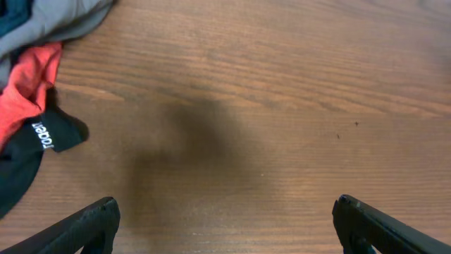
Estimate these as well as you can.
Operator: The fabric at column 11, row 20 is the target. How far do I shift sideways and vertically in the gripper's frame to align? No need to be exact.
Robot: You'd move 20 cm left and 7 cm up.
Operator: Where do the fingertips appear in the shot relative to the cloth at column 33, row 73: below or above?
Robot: The fingertips appear below the cloth at column 33, row 73 in the shot.
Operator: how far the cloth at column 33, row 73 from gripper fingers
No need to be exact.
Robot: That's about 22 cm.
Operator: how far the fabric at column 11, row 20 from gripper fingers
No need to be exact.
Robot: That's about 26 cm.
